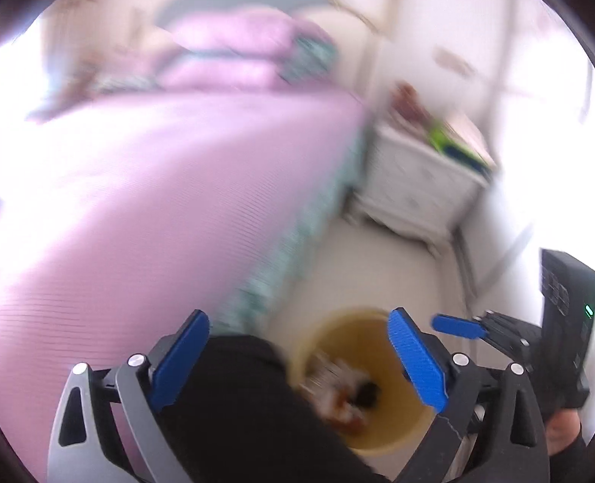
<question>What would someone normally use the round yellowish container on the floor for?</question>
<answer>It looks like a bin or bucket, normally used for holding rubbish or other loose items.</answer>
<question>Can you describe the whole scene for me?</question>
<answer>This is a bright bedroom with a large bed under a pink cover, with pillows at the far end and a white nightstand beside it. A round yellowish container with some items inside sits on the pale floor. A black gripper with blue pads is in the foreground, and the room behind it is blurry.</answer>
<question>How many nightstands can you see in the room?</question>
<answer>There is one nightstand in view.</answer>
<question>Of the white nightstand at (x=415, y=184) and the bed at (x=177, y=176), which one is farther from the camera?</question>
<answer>white nightstand</answer>
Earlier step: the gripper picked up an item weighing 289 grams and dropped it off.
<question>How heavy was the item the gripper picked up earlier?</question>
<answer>289 grams</answer>
